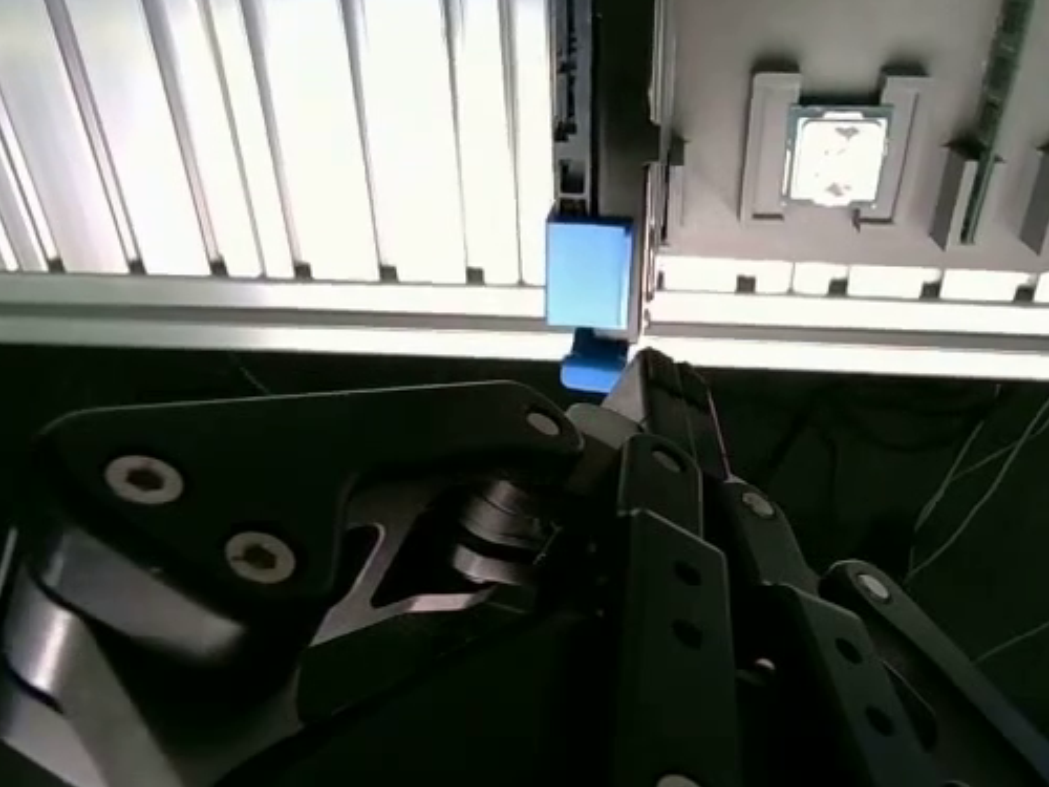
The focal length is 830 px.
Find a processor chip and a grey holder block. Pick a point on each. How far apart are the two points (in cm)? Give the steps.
Processor chip: at (836, 152), depth: about 31.0 cm
Grey holder block: at (775, 91), depth: about 30.3 cm
Offset in the image plane: about 3.1 cm
Depth offset = 31.0 - 30.3 = 0.7 cm
Distance = sqrt(offset in the image plane^2 + depth offset^2) = sqrt(3.1^2 + 0.7^2) = 3.2 cm
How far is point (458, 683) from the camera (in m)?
0.077
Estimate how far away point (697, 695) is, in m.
0.078
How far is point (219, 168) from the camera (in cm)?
35.2
